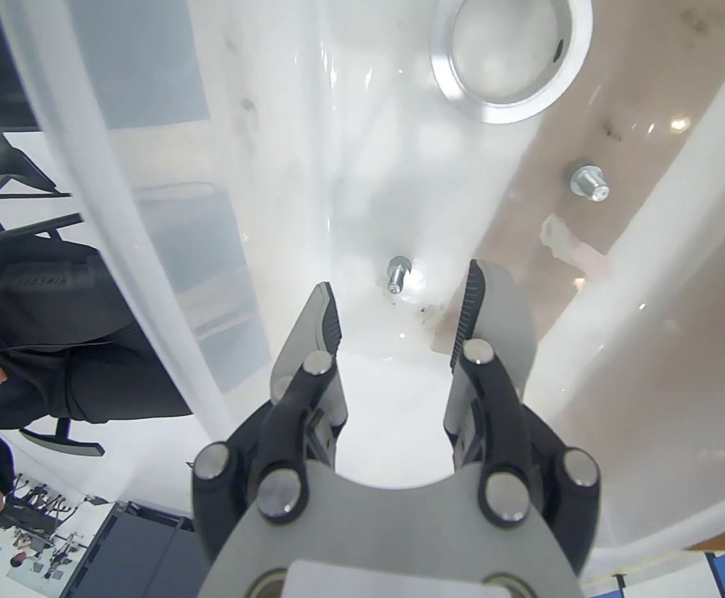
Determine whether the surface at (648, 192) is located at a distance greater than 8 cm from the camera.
Yes.

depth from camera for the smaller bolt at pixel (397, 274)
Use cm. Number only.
16.5

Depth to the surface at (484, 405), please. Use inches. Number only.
2.9

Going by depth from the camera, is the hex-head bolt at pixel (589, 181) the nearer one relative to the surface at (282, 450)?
No.

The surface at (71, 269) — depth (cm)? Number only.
62.1

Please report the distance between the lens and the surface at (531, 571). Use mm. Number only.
49

